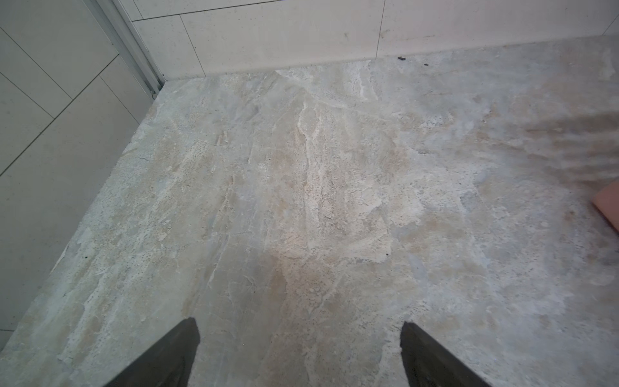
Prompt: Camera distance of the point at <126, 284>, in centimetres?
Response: 18.5 centimetres.

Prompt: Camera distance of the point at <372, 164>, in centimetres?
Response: 22.1 centimetres.

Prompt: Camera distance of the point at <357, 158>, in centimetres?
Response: 22.8 centimetres.

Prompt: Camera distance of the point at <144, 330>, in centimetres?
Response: 16.4 centimetres.

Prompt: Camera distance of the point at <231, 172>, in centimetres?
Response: 23.8 centimetres.

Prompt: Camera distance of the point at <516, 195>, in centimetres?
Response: 18.8 centimetres.

